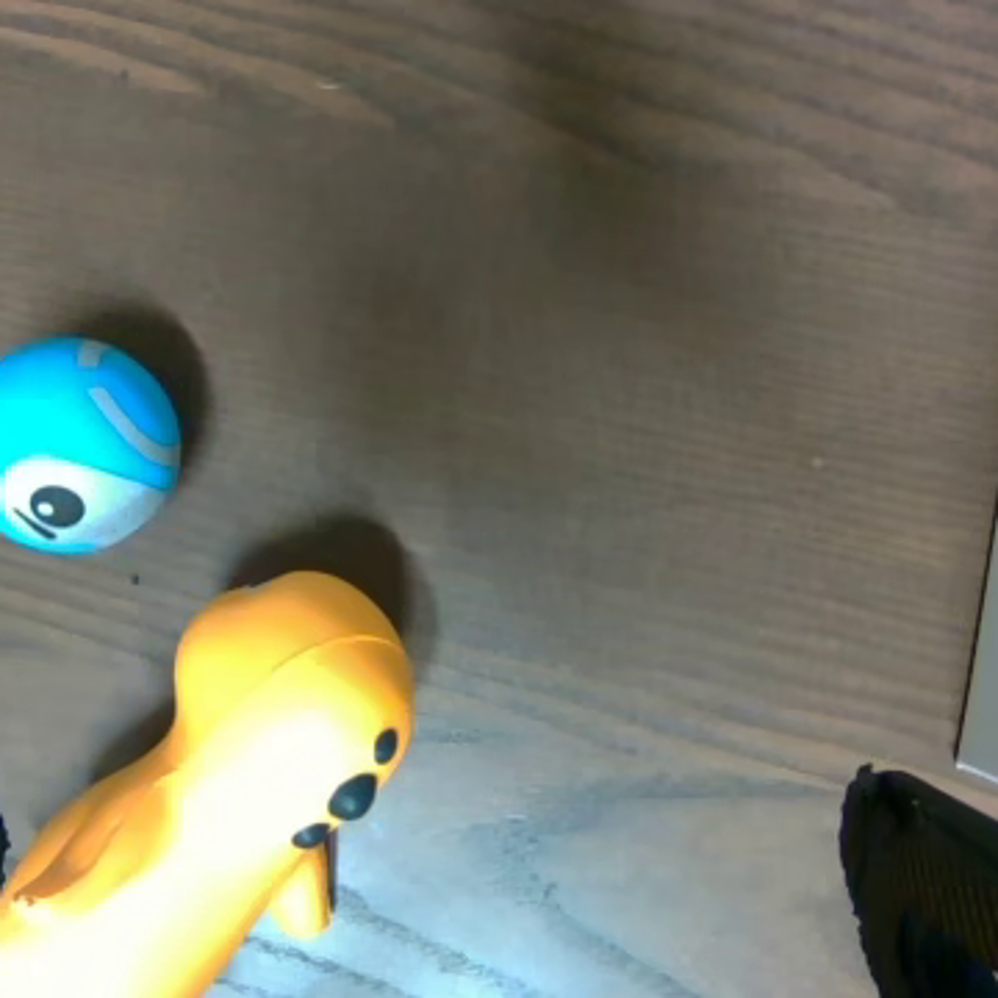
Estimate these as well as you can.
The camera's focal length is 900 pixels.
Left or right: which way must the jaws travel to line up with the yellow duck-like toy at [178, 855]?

left

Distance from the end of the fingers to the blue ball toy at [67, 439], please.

161 mm

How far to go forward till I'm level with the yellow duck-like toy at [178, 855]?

82 mm

